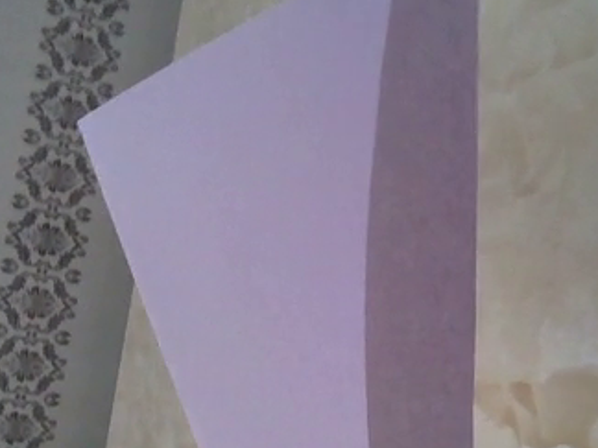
Depth to pixel (353, 69), please. [millimeters]
113 millimeters
Need depth of pixel (202, 96) from the camera. [millimeters]
129 millimeters
Can you tell how far pixel (552, 118) is from the camera in millimeters?
243 millimeters
Range to pixel (419, 10) in millimeters?
102 millimeters
Is pixel (167, 118) in front of pixel (593, 6), as seen from the camera? Return a boolean.
True
What's the z-distance of pixel (266, 249) from the camera in millimeters?
125 millimeters
